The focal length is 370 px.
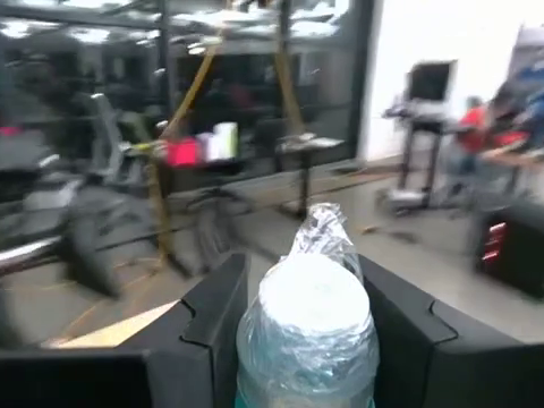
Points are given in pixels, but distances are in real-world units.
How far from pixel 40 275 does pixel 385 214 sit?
2.984m

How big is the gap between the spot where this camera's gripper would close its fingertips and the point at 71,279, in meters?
0.280

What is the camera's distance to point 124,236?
3.008 m

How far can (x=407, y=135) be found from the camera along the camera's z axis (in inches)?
147.43

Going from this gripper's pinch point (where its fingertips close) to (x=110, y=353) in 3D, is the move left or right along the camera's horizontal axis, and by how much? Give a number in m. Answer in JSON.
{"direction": "left", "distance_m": 0.024}

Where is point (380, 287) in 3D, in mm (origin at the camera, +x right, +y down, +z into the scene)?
(24, 18, 82)

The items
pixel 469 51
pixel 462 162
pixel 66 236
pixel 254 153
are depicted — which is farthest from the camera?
pixel 469 51

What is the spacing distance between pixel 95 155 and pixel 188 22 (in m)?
1.625

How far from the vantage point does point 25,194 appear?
0.290 m

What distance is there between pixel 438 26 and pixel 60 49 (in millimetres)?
3937

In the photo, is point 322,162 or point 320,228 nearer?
point 320,228

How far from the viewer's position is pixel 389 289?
3.14 inches

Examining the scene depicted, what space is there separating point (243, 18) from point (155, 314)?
12.680 ft

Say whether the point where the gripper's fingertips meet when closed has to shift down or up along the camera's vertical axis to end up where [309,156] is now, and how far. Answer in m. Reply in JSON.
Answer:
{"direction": "up", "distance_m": 0.416}

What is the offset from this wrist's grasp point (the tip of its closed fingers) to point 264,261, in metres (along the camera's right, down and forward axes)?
(-0.064, 0.406, 2.628)

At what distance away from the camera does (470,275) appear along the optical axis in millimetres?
2617

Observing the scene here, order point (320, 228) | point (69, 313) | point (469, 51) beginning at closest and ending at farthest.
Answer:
point (320, 228), point (69, 313), point (469, 51)

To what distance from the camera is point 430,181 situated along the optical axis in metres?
3.556

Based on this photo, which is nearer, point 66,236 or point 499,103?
point 66,236

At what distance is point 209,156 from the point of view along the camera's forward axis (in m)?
2.318

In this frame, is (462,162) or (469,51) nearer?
(462,162)

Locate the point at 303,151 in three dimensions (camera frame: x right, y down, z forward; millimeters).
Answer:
(237, -403, 2819)

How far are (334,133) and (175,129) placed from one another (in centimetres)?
317.2

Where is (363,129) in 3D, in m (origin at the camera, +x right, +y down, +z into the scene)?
(1.328, -1.083, 5.385)

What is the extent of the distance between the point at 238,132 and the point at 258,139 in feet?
0.735

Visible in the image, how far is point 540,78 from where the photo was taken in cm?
292.3

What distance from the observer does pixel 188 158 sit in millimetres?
2270
